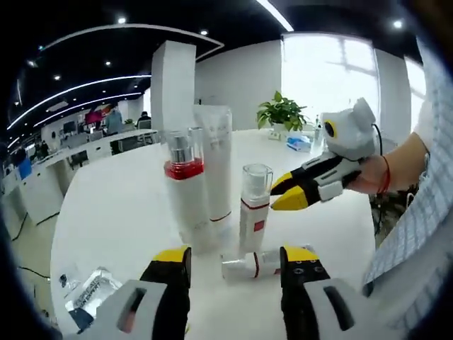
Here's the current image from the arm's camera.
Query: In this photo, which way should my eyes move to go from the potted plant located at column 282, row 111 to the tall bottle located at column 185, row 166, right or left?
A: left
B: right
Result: A
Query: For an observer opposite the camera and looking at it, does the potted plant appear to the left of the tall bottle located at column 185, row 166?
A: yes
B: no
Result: A
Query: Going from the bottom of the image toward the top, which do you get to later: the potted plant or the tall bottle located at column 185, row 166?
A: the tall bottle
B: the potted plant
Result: B
